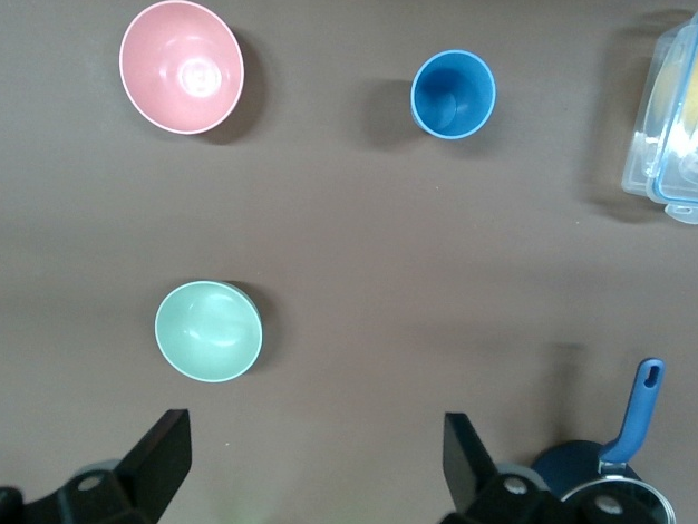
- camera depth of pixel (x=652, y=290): 57.5 centimetres.
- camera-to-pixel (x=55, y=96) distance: 52.3 centimetres.
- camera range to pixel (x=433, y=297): 57.9 centimetres.
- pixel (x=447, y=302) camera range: 58.0 centimetres.
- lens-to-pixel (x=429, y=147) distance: 53.5 centimetres.
